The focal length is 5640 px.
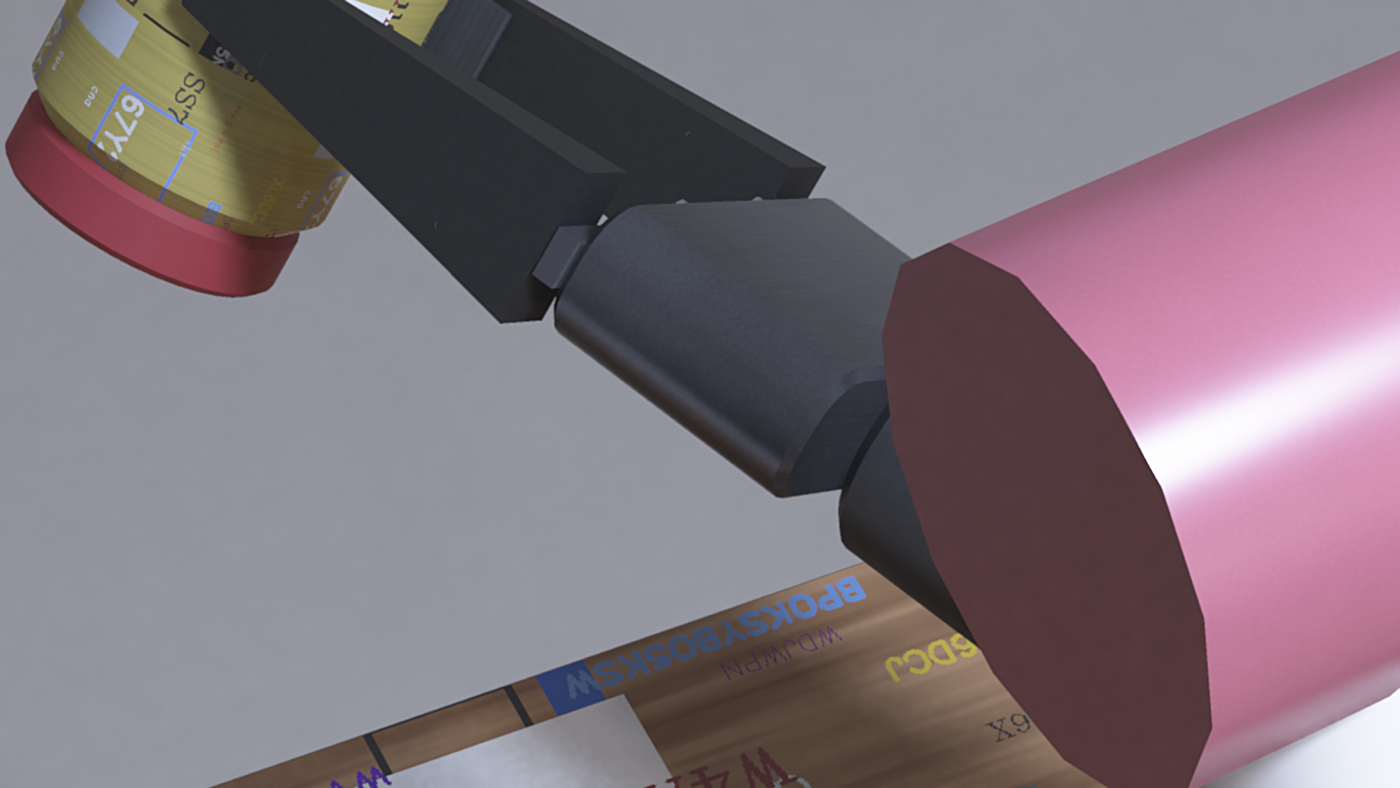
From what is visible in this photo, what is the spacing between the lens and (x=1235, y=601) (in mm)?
784

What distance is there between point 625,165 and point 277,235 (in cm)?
7.4

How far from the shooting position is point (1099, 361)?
78.3 centimetres

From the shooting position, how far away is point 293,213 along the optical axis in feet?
3.827

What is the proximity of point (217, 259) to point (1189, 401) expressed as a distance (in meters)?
0.417

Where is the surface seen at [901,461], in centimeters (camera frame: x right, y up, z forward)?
(3.1, -1.0, 85.7)

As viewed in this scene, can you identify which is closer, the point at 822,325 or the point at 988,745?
the point at 822,325

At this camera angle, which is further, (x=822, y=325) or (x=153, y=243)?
(x=153, y=243)

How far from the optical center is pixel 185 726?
7.257 feet

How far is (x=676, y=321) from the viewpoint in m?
1.074

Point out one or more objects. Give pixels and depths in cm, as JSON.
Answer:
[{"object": "jar", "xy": [176, 144], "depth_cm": 114.9}]

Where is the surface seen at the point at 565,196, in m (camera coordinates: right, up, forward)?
(-0.026, 0.038, 1.084)

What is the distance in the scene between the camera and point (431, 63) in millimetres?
1106

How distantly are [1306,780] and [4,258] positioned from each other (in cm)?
161.1

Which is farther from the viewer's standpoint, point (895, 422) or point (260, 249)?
point (260, 249)

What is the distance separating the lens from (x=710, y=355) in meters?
1.071

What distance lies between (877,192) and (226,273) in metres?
1.263

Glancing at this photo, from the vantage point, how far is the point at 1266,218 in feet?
2.631
